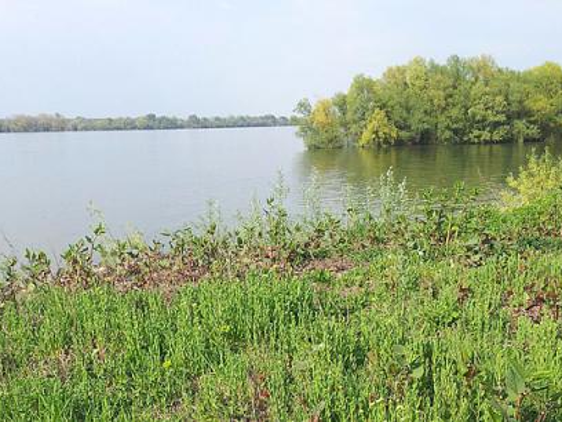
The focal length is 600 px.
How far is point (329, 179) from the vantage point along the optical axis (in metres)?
39.6

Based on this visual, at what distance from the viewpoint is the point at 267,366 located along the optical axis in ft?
14.6

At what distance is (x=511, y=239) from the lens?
861 centimetres

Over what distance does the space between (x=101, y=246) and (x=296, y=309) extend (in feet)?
11.9

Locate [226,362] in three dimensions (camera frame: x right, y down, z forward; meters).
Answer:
(-0.42, 1.17, 4.60)

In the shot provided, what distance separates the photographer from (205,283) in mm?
6217

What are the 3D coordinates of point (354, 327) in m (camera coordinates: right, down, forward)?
(0.61, 0.96, 4.92)

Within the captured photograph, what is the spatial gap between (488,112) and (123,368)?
244 ft

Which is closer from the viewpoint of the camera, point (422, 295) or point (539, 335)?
point (539, 335)

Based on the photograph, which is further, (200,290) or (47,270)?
(47,270)

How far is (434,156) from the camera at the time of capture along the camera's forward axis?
184ft

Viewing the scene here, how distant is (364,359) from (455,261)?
3.30m

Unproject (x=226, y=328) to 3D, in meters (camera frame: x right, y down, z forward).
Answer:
(-0.46, 1.00, 5.02)

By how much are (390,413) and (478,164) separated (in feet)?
151

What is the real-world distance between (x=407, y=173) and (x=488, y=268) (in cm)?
3601

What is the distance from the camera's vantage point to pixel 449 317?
5.26 m

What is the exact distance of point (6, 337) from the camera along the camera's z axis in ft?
17.5

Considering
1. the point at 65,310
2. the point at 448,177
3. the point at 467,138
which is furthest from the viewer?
the point at 467,138

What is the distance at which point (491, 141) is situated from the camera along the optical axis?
75.0 meters

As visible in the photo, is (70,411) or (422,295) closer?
(70,411)

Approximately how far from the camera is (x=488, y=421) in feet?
11.3

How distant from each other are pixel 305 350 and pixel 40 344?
2377 millimetres

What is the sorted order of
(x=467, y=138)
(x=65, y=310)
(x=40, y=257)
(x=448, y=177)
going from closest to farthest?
1. (x=65, y=310)
2. (x=40, y=257)
3. (x=448, y=177)
4. (x=467, y=138)
